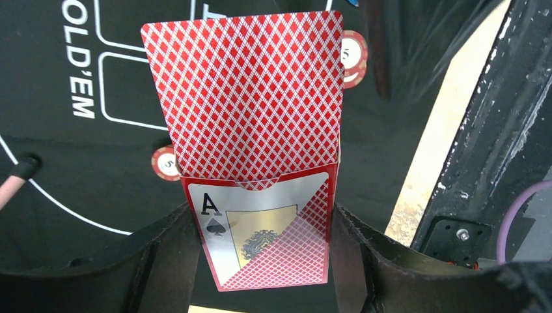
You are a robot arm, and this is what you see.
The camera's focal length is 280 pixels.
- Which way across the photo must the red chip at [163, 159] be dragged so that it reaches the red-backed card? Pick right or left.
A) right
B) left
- A
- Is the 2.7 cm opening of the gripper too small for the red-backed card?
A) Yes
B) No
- A
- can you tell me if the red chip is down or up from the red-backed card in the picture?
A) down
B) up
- A
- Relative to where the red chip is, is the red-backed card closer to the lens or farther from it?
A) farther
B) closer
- B
